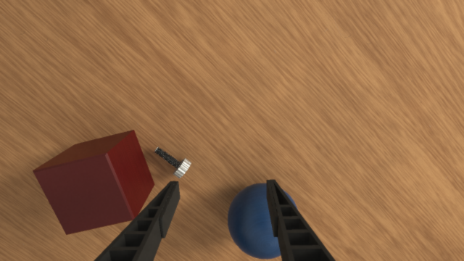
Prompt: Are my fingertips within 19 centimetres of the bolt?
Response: yes

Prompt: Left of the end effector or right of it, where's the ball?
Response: right

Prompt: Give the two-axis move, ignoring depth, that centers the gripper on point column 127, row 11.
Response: left 8.5 centimetres, then up 10.0 centimetres

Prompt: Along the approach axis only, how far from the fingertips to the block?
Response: 5.3 centimetres

